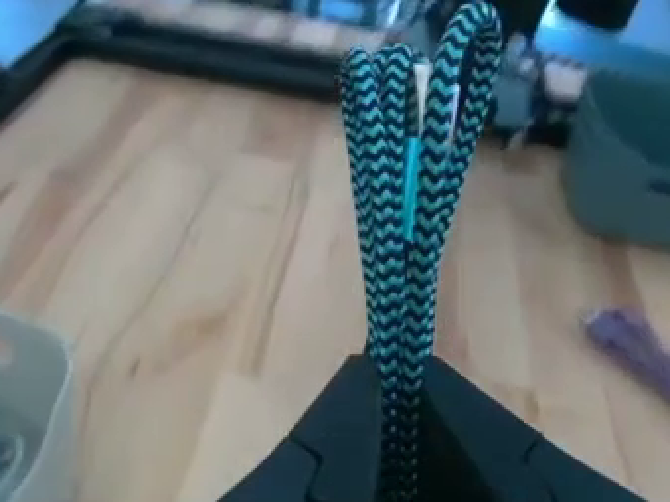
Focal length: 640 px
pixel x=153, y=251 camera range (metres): 0.416
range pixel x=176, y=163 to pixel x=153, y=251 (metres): 0.107
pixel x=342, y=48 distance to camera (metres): 0.688
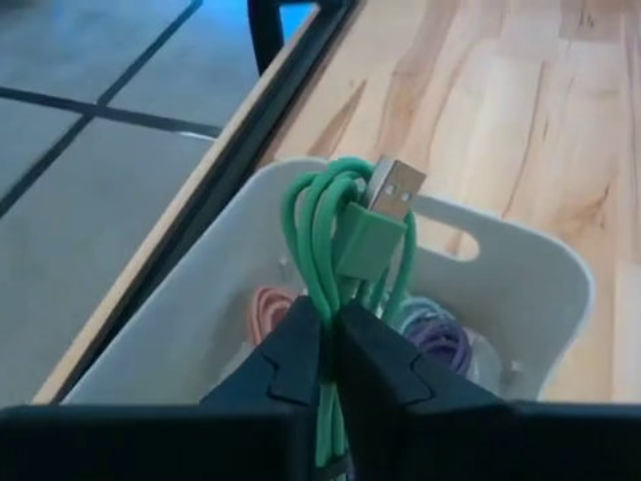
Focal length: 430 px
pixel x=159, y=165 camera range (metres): 1.677
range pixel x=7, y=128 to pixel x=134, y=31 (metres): 0.897
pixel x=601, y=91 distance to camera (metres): 0.332
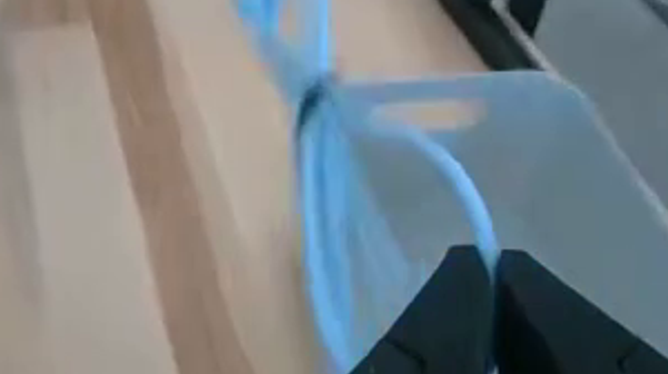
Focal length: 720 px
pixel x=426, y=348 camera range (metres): 0.072
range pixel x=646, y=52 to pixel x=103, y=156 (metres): 2.078
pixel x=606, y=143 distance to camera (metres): 0.318
